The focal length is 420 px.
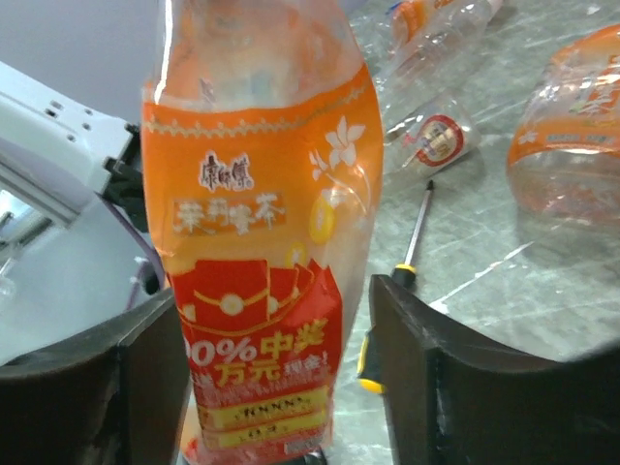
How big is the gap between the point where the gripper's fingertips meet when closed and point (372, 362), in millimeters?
175

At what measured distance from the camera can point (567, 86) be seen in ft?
1.01

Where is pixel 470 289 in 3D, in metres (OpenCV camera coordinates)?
(0.124, 0.044, 0.325)

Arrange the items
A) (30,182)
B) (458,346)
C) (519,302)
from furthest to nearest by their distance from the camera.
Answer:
1. (30,182)
2. (519,302)
3. (458,346)

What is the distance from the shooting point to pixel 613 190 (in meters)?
0.26

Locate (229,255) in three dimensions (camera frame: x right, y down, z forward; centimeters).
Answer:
(-1.8, 0.5, 9.3)

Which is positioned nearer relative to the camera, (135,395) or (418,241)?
(135,395)

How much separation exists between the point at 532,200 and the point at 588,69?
0.10 meters

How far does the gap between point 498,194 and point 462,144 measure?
52 mm

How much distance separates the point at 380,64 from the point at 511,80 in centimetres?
14.8

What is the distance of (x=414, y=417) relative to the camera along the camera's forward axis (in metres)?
0.09

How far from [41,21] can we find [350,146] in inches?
25.02

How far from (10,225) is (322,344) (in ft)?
3.10

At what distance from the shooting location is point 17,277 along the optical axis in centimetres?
70.4

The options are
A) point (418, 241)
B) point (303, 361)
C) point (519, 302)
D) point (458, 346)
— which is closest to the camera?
point (458, 346)

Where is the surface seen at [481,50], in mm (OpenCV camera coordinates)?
(193, -204, 471)

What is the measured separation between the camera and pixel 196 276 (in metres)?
0.09

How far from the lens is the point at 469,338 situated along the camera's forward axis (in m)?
0.09

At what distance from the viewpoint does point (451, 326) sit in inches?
3.70

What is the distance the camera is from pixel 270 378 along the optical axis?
0.10 meters

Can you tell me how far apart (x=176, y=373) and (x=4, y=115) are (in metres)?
0.36

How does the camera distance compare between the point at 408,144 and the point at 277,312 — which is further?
the point at 408,144

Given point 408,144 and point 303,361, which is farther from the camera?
point 408,144

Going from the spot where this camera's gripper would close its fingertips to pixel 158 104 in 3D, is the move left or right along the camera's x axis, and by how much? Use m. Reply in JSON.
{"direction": "left", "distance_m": 0.025}

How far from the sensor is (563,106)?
29.6cm

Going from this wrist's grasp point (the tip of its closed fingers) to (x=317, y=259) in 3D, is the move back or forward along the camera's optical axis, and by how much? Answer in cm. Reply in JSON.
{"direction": "back", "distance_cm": 4.9}

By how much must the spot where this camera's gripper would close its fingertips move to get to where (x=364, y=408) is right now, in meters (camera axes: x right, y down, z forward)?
(0.048, 0.113, 0.163)
